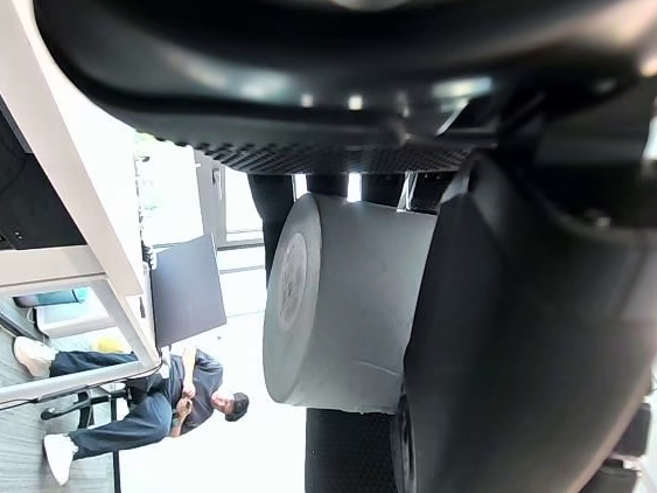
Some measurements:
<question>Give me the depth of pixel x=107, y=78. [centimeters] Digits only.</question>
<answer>5.0</answer>
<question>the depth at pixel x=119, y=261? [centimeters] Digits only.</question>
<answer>56.7</answer>
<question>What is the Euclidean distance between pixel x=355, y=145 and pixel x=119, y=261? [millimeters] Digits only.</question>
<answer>612</answer>
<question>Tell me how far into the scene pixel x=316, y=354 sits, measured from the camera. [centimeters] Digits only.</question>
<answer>9.4</answer>
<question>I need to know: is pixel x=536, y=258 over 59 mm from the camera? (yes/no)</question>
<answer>No</answer>
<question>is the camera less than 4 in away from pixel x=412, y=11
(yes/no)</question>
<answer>Yes</answer>
